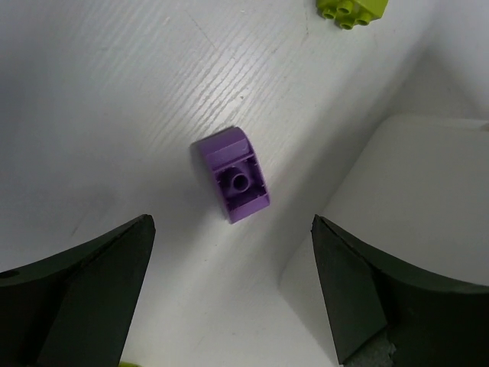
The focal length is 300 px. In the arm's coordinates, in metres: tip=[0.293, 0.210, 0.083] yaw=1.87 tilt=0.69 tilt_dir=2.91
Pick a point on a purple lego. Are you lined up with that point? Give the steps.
Purple lego: pixel (234, 173)
Going straight down, the gripper lands at: (198, 184)
Offset right in the image ~ 0.019 m
Offset up in the image ~ 0.011 m
Image right, in the arm's axes = (cos(yaw), sin(yaw)) = (cos(1.87), sin(1.87)) = (-0.295, 0.956)
Image up, in the arm's axes = (-sin(yaw), cos(yaw)) = (-0.956, -0.295)
Move = offset right * image right + offset up * image up = 0.019 * (-0.295, 0.956) + 0.011 * (-0.956, -0.295) = (-0.016, 0.015) m
Goal = tip + move = (0.293, 0.210) + (-0.016, 0.015) = (0.277, 0.225) m
Distance to move = sqrt((-0.016)**2 + 0.015**2) = 0.022 m
Lined up (within 0.02 m)? 0.022 >= 0.02, so no
